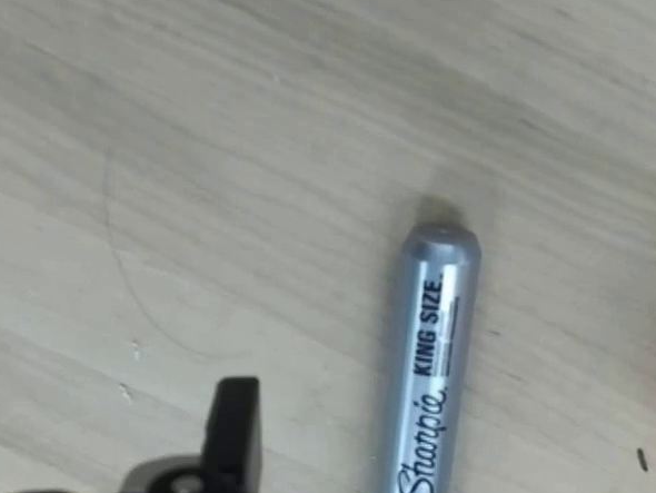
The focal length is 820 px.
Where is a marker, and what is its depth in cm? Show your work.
Pixel: (434, 377)
Endpoints: (384, 403), (459, 409)
Apparent span = √((459 − 384)² + (409 − 403)²) = 75 px
Actual span ≈ 2.1 cm
Depth = focal length × actual span ÷ apparent span = 820 × 2.1 ÷ 75 = 23.0 cm
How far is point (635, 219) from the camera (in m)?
0.21
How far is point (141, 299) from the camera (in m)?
0.24
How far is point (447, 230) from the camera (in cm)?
21.4
